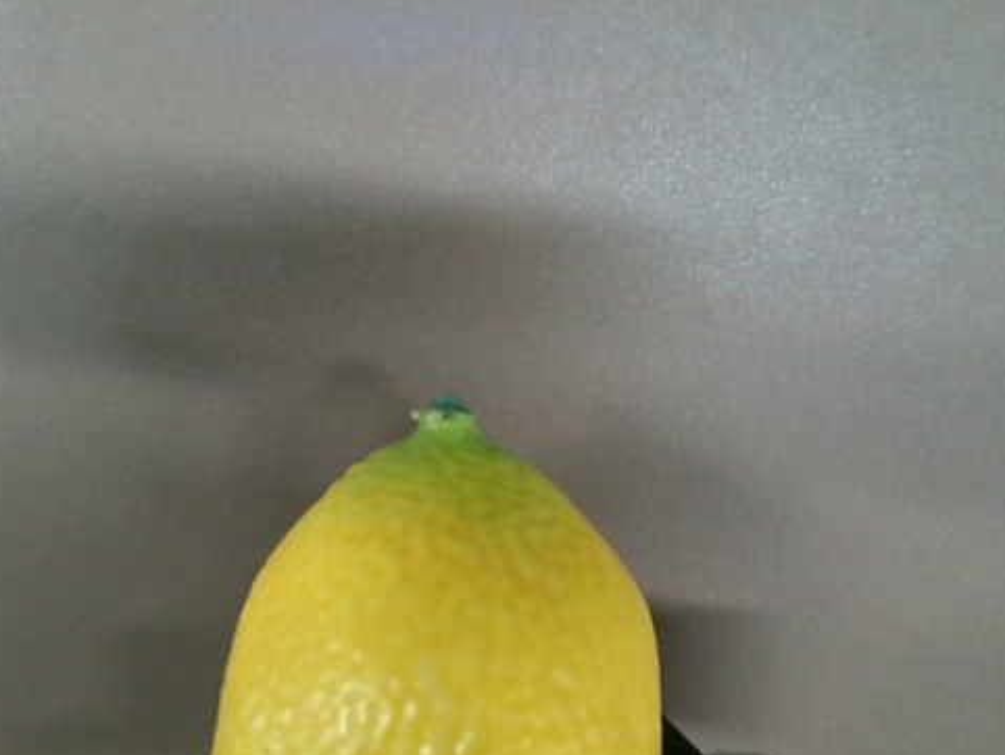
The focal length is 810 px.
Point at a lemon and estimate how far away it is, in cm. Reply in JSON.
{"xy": [438, 733], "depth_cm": 8.6}
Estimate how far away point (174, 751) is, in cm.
17.0
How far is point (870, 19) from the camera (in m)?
0.14
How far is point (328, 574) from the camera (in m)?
0.10
